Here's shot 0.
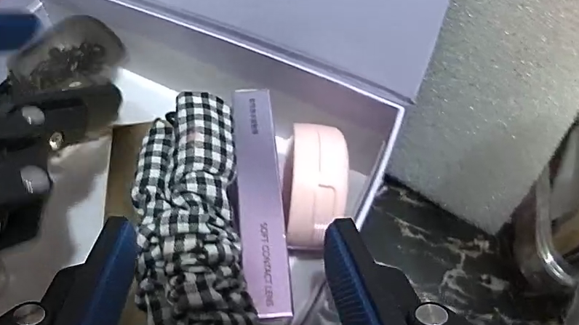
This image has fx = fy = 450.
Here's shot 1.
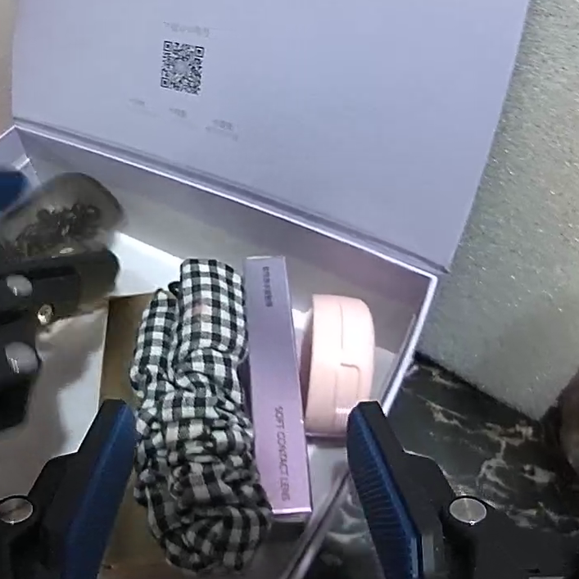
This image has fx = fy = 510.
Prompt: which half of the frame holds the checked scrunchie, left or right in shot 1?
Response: left

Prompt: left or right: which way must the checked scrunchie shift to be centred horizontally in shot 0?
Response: right

